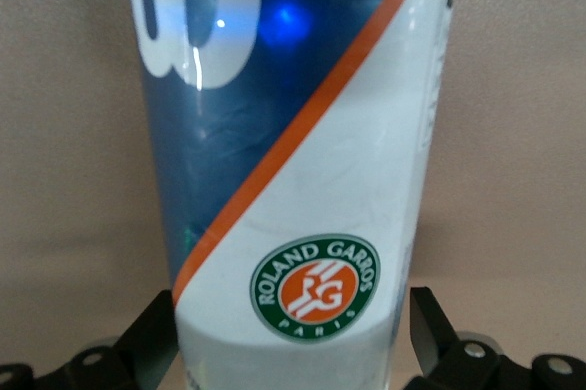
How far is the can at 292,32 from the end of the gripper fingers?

0.128 meters, roughly.

